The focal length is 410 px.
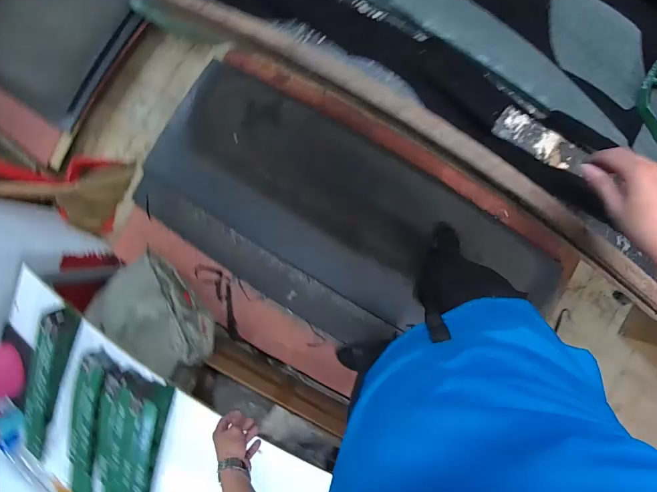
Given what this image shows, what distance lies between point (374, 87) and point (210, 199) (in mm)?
1077

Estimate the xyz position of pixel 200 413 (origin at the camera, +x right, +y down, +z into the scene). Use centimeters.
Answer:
(-29.4, 34.5, 80.9)

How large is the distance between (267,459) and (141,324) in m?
0.543

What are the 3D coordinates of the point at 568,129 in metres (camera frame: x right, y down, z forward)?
(0.331, -0.180, 0.501)

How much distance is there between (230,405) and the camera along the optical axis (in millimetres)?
1264

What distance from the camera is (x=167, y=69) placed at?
5.126 feet

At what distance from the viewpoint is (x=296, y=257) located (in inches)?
56.43

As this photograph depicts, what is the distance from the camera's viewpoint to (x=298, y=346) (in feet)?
4.667

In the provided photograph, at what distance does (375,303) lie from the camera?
4.527 ft

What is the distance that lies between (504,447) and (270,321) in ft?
4.192

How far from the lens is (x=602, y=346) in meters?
1.411

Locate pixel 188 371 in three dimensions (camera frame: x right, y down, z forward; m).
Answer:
(-0.440, 0.357, 1.154)

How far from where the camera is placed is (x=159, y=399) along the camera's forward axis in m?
0.756

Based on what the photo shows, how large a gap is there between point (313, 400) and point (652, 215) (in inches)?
48.86

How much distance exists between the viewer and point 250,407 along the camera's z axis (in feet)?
4.217

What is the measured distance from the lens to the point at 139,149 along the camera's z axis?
1.587 meters
